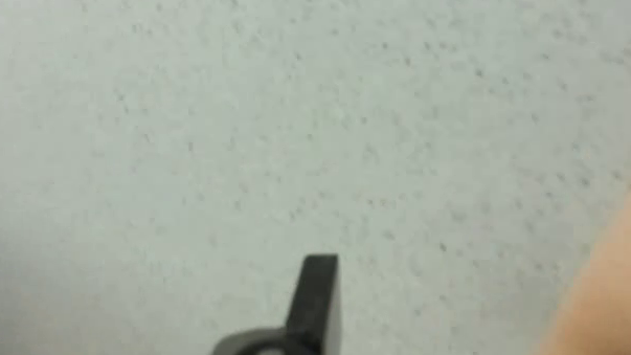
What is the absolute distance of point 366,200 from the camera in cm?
26.9

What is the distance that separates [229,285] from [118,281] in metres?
0.093

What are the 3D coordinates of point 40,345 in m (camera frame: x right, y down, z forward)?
(-0.169, 0.104, 0.494)

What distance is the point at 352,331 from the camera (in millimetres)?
290

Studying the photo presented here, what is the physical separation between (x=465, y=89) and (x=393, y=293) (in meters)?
0.081

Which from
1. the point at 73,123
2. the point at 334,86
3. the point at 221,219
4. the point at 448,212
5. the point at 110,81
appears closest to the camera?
the point at 448,212

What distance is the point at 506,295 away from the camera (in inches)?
9.31

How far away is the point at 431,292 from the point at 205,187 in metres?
0.119

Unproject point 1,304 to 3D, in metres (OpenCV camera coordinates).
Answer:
(-0.202, 0.082, 0.520)

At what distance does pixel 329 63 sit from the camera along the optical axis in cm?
26.6

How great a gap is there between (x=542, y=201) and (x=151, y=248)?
21.4cm

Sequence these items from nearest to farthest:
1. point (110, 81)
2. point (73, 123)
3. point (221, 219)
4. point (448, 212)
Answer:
point (448, 212) → point (221, 219) → point (110, 81) → point (73, 123)

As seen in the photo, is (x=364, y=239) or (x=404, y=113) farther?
(x=364, y=239)

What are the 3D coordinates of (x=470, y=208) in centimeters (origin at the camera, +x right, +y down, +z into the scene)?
(4.9, 1.0, 23.8)

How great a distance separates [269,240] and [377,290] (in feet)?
0.186

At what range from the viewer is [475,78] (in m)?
0.226

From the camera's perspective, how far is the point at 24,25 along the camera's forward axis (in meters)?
0.407

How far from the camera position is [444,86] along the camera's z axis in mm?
235

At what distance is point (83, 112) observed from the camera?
0.387m

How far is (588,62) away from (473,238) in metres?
0.068

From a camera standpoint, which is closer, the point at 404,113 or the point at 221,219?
the point at 404,113

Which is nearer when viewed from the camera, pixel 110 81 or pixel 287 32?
pixel 287 32

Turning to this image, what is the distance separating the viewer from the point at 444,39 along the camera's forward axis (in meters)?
0.231
